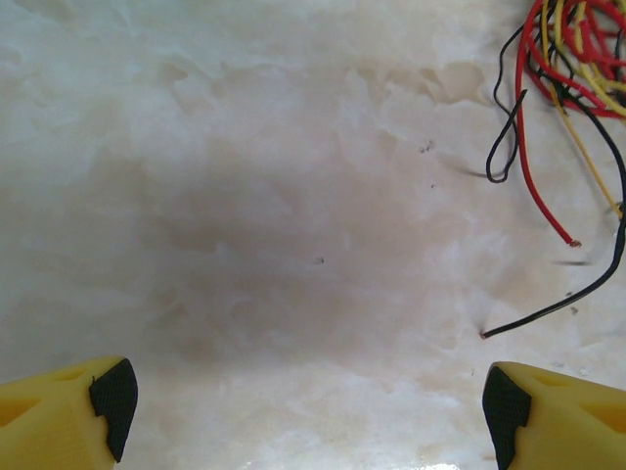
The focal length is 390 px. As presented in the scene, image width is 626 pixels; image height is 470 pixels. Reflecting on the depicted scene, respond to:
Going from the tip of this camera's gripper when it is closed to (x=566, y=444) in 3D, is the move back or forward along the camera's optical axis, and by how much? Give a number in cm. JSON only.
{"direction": "back", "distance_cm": 2.7}

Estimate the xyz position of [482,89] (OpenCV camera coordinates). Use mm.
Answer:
(99, -83, 214)

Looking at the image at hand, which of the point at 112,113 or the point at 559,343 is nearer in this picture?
the point at 112,113

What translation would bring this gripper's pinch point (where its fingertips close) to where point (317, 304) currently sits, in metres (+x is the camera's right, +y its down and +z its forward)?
(0.004, -0.005, 0.080)

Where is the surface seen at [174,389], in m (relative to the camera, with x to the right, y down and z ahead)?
(-0.053, 0.061, 0.155)

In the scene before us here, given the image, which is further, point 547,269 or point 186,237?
point 547,269

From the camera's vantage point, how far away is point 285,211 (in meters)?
0.18

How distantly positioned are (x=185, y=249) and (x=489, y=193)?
0.515ft

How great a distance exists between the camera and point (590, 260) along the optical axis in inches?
8.30

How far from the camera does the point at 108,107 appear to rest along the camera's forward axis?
0.17 metres

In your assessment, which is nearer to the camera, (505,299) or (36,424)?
(36,424)

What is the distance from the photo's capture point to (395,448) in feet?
0.56

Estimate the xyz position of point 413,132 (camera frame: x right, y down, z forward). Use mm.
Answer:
(56, -55, 200)

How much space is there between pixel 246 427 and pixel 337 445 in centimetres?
4.0

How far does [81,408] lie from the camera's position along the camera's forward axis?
0.07m

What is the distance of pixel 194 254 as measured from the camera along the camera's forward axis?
16.6cm

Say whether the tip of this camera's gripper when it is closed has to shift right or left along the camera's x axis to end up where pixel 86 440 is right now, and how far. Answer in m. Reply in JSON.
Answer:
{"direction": "left", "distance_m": 0.045}

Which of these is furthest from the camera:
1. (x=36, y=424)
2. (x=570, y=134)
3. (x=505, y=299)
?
(x=570, y=134)

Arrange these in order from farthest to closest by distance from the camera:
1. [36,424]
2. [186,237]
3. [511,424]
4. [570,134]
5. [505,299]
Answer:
[570,134], [505,299], [186,237], [511,424], [36,424]

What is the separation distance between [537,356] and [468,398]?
0.04m

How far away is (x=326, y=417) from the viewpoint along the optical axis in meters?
0.17

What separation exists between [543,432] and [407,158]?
0.15m

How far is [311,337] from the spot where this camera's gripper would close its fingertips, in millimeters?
78

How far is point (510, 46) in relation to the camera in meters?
0.22

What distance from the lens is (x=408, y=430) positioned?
0.17 m

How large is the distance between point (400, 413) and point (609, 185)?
181mm

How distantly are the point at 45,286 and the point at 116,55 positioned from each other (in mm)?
106
